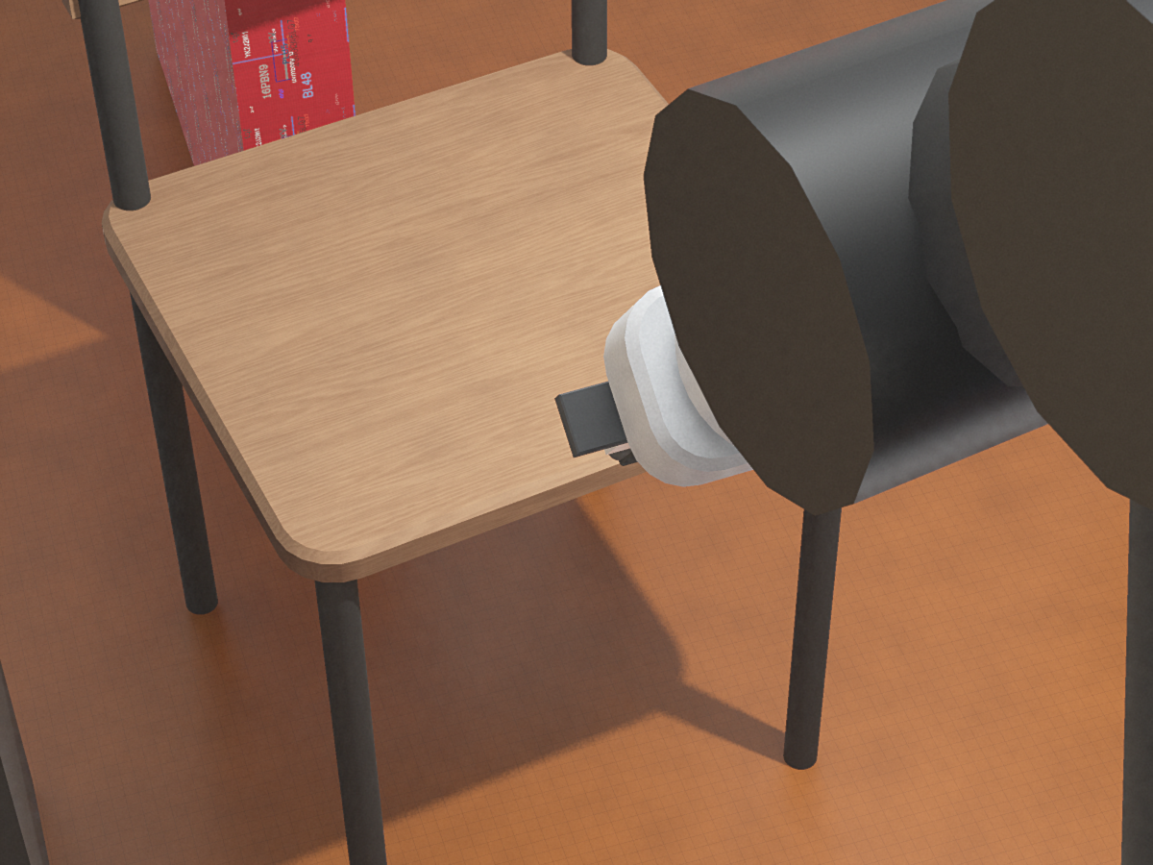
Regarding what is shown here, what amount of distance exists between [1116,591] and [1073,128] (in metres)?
1.855

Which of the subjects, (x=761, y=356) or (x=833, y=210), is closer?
(x=833, y=210)

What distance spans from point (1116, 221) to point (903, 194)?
93mm

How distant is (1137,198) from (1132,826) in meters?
0.166

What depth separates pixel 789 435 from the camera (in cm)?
54.9

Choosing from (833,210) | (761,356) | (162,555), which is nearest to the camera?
(833,210)

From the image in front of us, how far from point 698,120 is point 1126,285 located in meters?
0.138

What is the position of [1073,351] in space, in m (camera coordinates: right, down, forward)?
(0.086, -0.014, 0.442)

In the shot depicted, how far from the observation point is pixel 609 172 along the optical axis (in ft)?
6.260

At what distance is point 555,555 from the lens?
225.6 centimetres

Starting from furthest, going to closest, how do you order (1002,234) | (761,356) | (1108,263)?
(761,356), (1002,234), (1108,263)

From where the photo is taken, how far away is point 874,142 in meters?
0.508

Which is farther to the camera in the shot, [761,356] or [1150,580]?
[761,356]

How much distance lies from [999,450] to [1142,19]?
6.484 feet

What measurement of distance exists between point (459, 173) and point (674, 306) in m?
1.342

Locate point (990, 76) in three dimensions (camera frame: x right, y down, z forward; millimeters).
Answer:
(71, -61, 436)

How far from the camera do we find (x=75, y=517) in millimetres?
2292

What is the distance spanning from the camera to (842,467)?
530mm

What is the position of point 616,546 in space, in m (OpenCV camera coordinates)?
(0.035, 0.101, 2.263)

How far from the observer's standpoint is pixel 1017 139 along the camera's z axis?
43.5 centimetres

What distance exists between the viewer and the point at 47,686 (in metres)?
2.157

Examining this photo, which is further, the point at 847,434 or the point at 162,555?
the point at 162,555

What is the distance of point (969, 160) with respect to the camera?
1.483 feet
